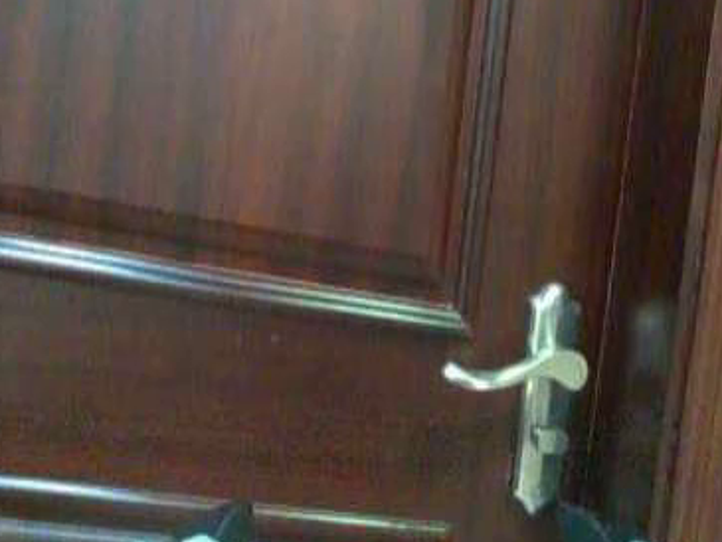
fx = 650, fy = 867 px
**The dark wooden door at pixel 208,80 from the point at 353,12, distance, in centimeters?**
11.6 cm

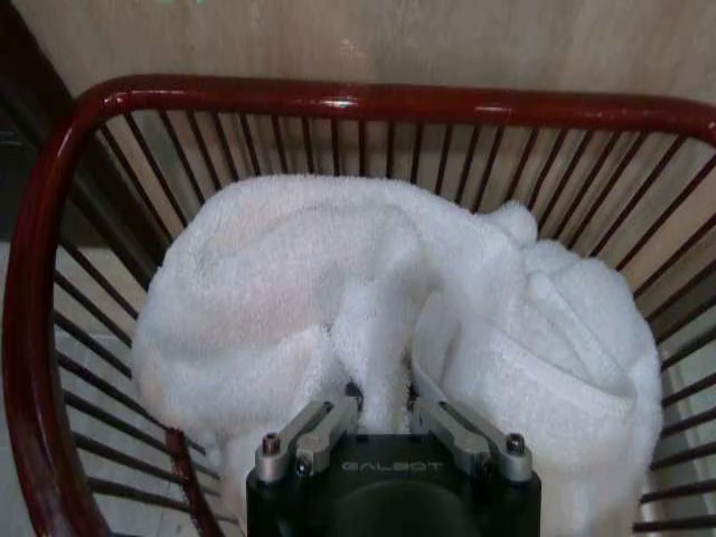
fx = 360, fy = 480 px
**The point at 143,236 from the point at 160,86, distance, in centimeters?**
12.9 cm

